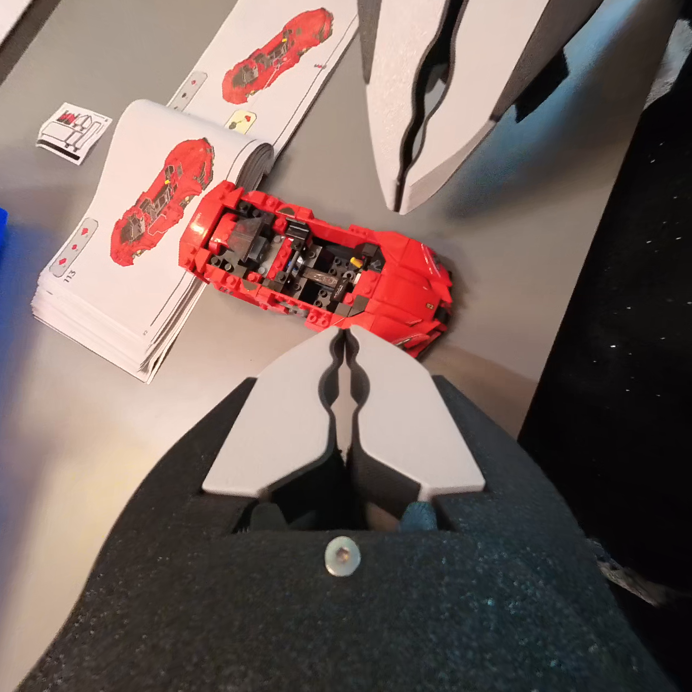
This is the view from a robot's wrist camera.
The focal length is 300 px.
> What's the depth to the open instruction booklet at pixel x=142, y=232?
23 cm
> distance from camera to the grey table at pixel x=224, y=358?
20 cm
> Where along the depth axis is pixel x=363, y=415, counting from the camera?
8 cm
> Looking at this photo, what's the depth of pixel x=235, y=178?
21 cm
> is the red Lego car at pixel x=395, y=274 behind the small sticker sheet at pixel x=73, y=132 depth-wise
no
> Let me know the depth of pixel x=519, y=49.
11 cm
> Which has the larger depth value, pixel x=359, y=179 or pixel x=635, y=265?
pixel x=359, y=179
> What distance is there between the small sticker sheet at pixel x=73, y=132 and the grey table at pixel x=224, y=358?
27 cm
